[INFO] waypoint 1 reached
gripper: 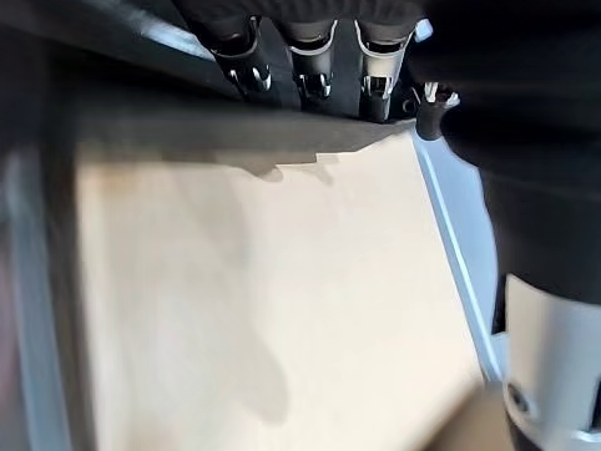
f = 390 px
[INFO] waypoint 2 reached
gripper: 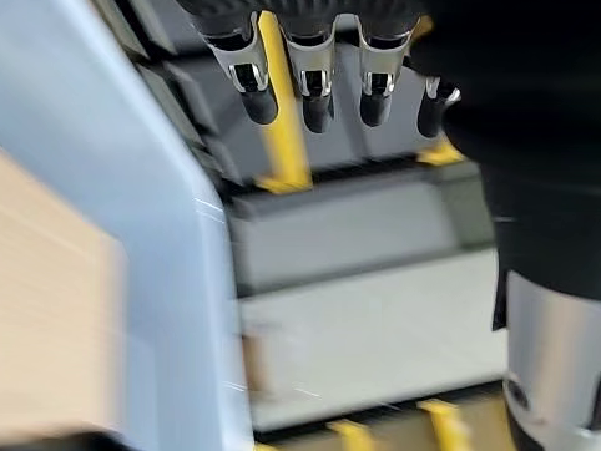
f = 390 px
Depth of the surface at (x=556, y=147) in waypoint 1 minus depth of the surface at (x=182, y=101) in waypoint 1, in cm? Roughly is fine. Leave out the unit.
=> -9
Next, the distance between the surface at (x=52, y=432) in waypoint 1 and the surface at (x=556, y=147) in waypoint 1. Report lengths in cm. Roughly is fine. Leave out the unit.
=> 14
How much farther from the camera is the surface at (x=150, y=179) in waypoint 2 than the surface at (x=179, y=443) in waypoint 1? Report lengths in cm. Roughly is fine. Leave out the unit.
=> 19
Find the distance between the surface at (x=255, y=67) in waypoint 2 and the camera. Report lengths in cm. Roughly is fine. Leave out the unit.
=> 16
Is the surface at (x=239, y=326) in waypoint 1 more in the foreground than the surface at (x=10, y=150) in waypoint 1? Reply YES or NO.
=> NO
